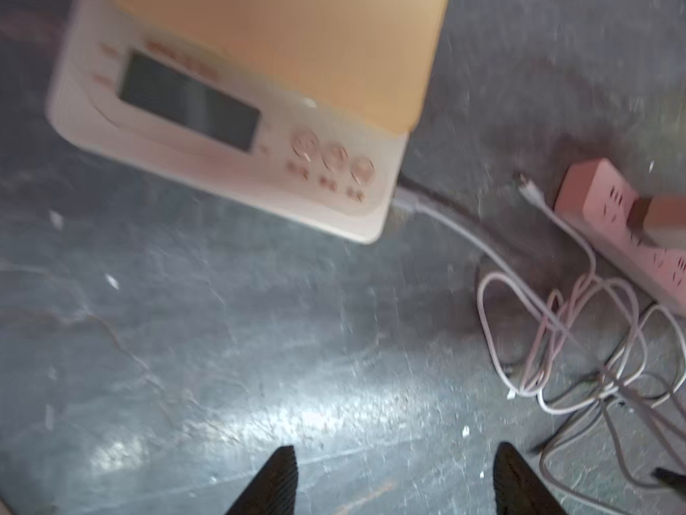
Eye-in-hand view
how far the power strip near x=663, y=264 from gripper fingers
Approximately 0.320 m.
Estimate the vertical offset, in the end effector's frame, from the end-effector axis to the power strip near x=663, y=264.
The up/down move of the end effector in its own frame that lines it up with the power strip near x=663, y=264 is 0.049 m down.
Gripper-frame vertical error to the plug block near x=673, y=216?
Looks like 0.007 m up.
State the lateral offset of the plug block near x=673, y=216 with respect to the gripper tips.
Roughly 0.197 m to the right for the plug block near x=673, y=216.
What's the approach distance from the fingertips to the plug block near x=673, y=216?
The plug block near x=673, y=216: 0.170 m.
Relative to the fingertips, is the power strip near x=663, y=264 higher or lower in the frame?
The power strip near x=663, y=264 is higher in the frame.
